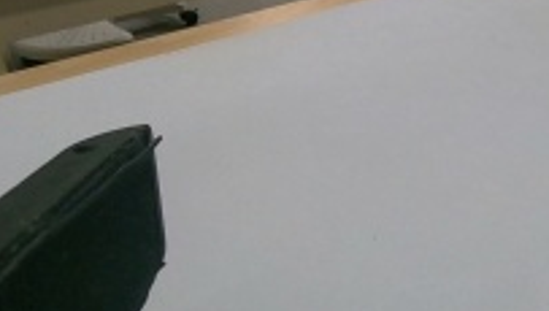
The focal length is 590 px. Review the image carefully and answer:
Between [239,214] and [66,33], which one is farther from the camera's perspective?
[66,33]

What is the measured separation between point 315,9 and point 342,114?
242 mm

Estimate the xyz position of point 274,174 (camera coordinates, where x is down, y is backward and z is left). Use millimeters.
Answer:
(9, -306, -1)

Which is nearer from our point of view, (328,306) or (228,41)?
(328,306)

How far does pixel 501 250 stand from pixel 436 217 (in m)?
0.034

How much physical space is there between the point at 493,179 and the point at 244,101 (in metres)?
0.169

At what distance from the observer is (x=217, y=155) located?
1.080 feet

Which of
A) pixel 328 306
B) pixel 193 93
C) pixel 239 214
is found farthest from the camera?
pixel 193 93

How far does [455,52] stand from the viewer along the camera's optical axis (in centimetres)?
39.9

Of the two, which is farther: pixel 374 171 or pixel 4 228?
pixel 374 171

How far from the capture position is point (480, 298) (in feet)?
0.707

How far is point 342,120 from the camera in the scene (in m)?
0.341

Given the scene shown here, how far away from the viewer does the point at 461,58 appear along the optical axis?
15.31 inches

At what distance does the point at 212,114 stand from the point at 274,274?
0.488ft

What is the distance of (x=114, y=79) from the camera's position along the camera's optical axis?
1.418 ft

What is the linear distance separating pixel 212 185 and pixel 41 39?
4.250ft

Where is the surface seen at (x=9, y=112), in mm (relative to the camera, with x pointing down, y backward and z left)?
(-29, -409, 167)

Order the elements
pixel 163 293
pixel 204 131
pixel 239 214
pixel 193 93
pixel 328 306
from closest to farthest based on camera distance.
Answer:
pixel 328 306 < pixel 163 293 < pixel 239 214 < pixel 204 131 < pixel 193 93

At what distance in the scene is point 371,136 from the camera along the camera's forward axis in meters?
0.322

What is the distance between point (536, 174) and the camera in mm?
271

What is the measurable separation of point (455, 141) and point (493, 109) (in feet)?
0.135

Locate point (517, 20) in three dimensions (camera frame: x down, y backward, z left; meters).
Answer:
(-0.107, -0.435, -0.192)

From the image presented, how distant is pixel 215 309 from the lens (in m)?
0.236
